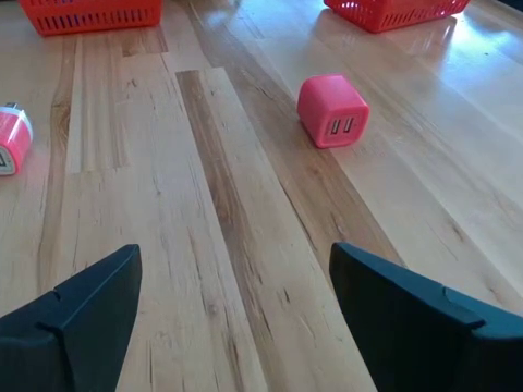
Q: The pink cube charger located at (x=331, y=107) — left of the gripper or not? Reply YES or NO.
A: NO
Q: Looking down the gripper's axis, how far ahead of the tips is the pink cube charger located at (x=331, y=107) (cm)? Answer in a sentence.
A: The forward distance from the fingertips along the approach axis to the pink cube charger located at (x=331, y=107) is 13.0cm.
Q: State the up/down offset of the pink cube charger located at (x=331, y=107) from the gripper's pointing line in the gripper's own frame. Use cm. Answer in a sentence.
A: The gripper's vertical error to the pink cube charger located at (x=331, y=107), expressed in its own frame, is 3.0cm up.
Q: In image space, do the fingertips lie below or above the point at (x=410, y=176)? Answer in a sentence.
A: In the frame, the fingertips are below the point at (x=410, y=176).
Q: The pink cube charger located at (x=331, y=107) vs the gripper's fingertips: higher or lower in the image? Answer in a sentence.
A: The pink cube charger located at (x=331, y=107) is higher in the image.
